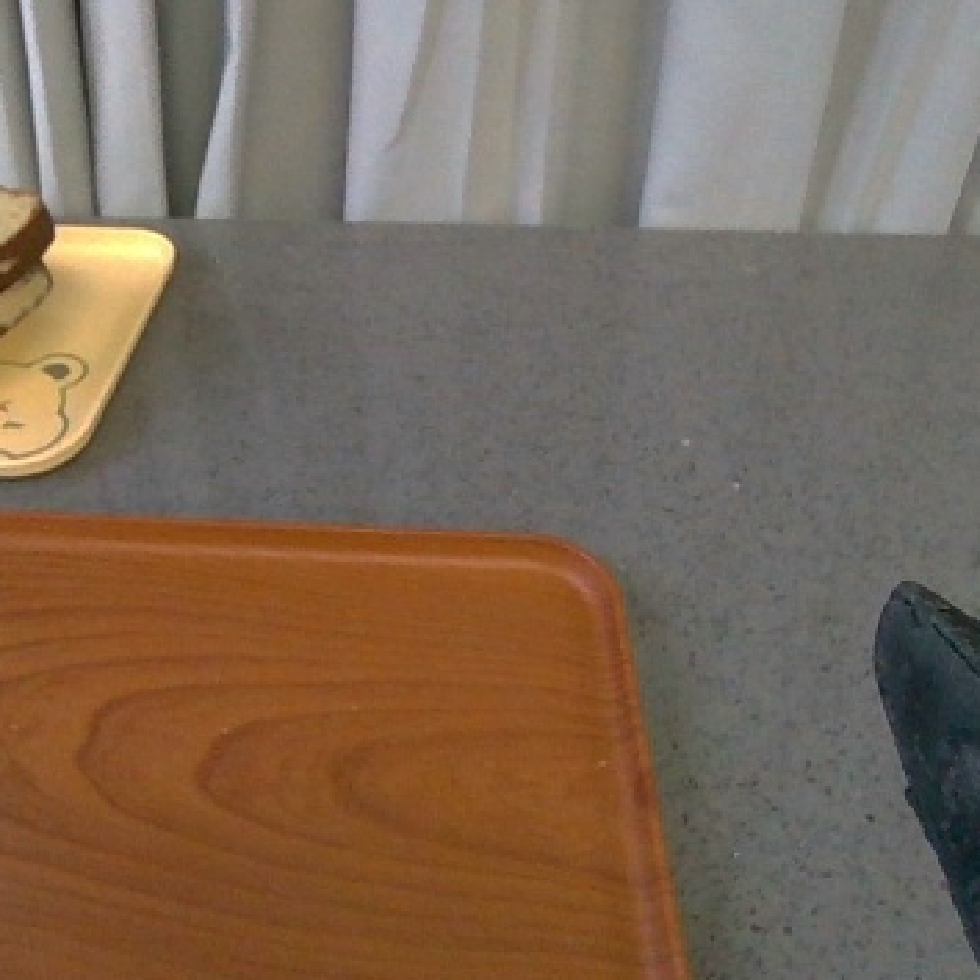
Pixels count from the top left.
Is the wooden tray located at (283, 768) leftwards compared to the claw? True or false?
True

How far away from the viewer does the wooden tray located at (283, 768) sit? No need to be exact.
367 millimeters

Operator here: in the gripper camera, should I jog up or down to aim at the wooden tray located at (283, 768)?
Down

